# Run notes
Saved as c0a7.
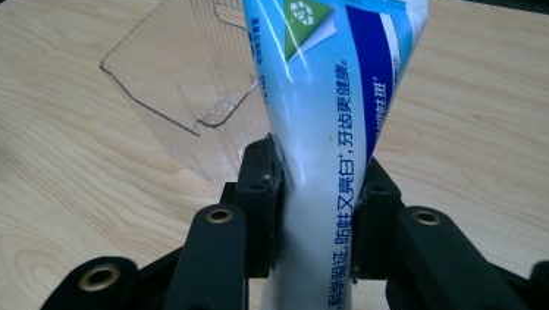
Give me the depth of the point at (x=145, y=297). 63 millimeters.
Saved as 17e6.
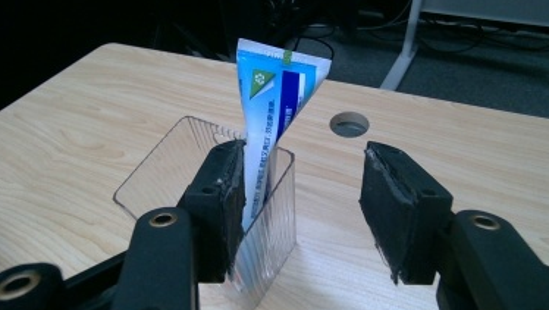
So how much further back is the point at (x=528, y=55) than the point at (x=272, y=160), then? 1297 millimeters.
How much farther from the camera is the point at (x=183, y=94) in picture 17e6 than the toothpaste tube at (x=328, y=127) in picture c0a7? 432 millimeters.
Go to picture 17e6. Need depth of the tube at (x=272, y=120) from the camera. 181 millimeters.
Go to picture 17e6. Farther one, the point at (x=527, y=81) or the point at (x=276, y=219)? The point at (x=527, y=81).
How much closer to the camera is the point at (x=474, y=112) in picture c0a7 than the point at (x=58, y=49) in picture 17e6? 767 millimeters.
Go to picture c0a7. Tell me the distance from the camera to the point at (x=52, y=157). 311 millimeters.
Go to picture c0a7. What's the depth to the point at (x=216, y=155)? 202 millimeters.
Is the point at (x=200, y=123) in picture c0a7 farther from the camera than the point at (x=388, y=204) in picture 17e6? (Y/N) Y.
